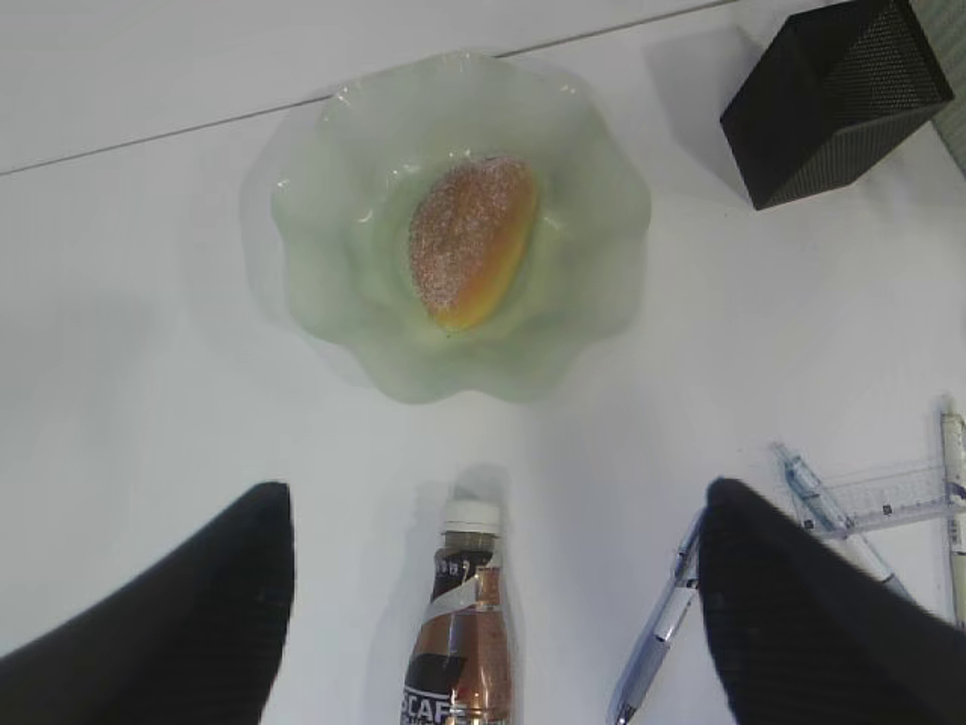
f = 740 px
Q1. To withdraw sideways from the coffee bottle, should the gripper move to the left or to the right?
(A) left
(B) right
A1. B

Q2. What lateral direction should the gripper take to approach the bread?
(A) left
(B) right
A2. A

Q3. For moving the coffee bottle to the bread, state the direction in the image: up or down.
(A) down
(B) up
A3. B

